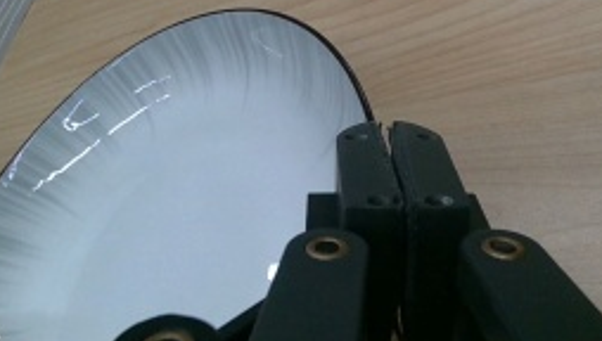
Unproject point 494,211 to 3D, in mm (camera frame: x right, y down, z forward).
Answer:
(61, 13, 160)

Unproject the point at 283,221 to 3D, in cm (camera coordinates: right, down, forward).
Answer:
(-0.6, 1.7, 17.4)

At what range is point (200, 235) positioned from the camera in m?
0.19

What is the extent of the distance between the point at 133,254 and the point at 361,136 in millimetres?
128

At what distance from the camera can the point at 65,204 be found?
214mm

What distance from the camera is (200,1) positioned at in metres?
0.29

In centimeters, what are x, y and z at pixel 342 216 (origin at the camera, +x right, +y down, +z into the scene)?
(0.7, 0.7, 8.1)

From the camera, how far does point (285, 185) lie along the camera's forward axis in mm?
177

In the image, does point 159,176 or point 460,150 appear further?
point 159,176

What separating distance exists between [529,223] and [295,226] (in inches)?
2.89

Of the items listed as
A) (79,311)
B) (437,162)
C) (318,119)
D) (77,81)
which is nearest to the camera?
(437,162)

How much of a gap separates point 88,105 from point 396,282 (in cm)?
16.9

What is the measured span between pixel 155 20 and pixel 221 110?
134 mm

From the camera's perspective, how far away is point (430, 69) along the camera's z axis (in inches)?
7.71

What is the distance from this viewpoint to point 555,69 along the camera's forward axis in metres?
0.17

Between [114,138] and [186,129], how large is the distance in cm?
3.0

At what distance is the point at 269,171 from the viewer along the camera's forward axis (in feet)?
0.60

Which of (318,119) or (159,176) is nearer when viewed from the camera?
(318,119)

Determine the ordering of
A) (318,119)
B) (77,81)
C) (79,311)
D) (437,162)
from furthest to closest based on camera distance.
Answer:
(77,81), (79,311), (318,119), (437,162)

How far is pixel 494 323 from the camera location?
6.1 centimetres

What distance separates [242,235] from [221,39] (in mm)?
73

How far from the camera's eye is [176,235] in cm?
19.7

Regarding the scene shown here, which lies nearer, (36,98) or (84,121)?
(84,121)
